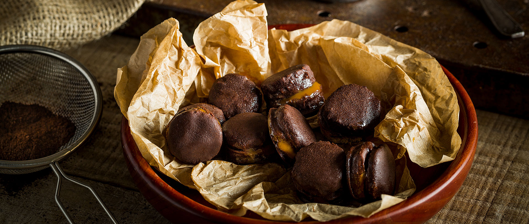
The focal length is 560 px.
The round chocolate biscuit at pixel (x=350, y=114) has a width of 48 millimetres.
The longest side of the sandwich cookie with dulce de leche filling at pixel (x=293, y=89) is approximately 48 millimetres.
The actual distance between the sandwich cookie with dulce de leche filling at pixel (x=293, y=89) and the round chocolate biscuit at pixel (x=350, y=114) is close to 49 millimetres.
